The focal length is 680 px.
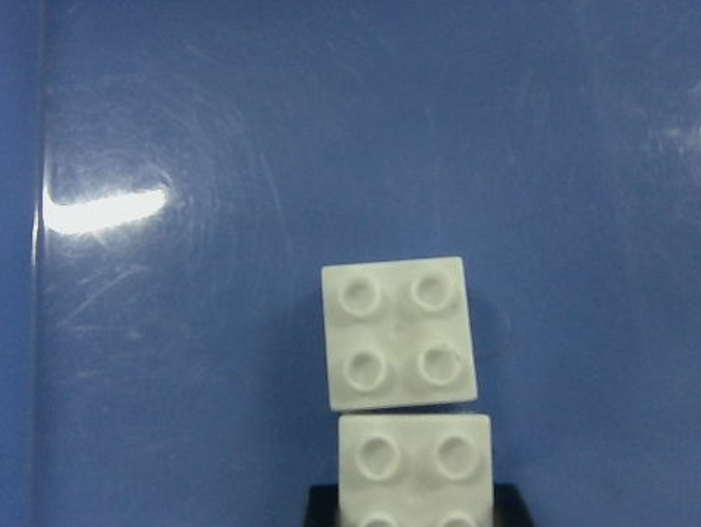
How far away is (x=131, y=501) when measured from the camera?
0.158 m

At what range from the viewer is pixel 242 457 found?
0.160 metres

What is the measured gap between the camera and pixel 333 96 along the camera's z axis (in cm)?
18.2

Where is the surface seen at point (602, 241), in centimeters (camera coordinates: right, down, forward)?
(6.4, -0.6, 17.1)

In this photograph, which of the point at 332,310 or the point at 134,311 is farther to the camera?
the point at 134,311

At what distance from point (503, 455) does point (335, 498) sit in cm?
4.1

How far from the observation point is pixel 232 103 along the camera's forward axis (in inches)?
7.17

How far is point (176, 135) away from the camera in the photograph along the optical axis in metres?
0.180

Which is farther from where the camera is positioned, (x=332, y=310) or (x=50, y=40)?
(x=50, y=40)

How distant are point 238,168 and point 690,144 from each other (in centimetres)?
11.9

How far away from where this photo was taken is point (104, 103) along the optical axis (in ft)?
0.599

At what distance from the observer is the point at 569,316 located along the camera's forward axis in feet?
0.548

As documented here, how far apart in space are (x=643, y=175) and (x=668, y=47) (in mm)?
39

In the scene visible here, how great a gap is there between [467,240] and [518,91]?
44mm

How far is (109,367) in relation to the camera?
16.6cm

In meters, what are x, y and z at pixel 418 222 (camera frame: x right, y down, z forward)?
(0.017, -0.010, 0.173)

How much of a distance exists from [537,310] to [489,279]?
0.014m

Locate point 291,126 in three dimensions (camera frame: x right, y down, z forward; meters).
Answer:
(-0.016, -0.036, 0.180)

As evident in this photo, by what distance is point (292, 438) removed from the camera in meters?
0.161

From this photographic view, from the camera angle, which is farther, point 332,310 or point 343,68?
point 343,68

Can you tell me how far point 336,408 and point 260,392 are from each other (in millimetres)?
28
